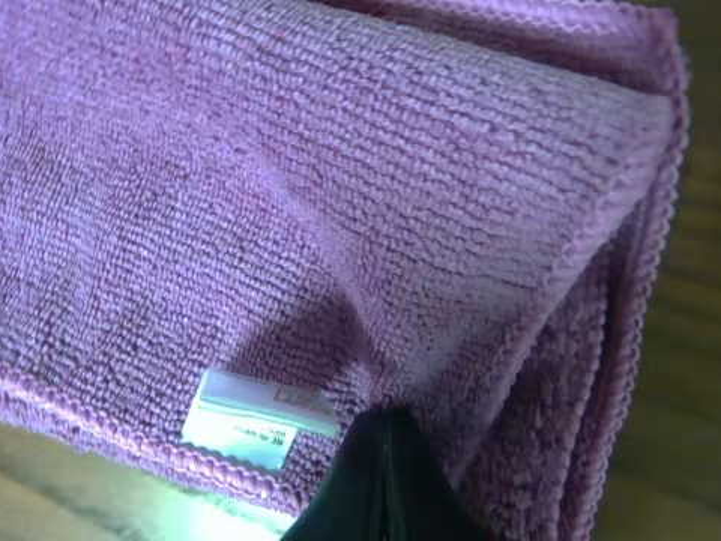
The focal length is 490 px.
Camera distance of the spot at pixel 595,352?
1) 20.2 cm
2) 30.8 cm
3) 8.7 cm
4) 13.2 cm

3

Check: the spot at pixel 232,478 nearer than 4.4 cm to camera?
1) Yes
2) No

2

Could you check if the spot at pixel 256,32 is closer to the camera than 20 cm?
1) Yes
2) No

1

Need to know the nearer one: the spot at pixel 601,211 or the spot at pixel 135,50.
1) the spot at pixel 135,50
2) the spot at pixel 601,211

2

So how far away from us is the spot at pixel 555,432 in this picture?
1) 1.9 cm
2) 4.0 cm
3) 8.7 cm
4) 18.9 cm

3

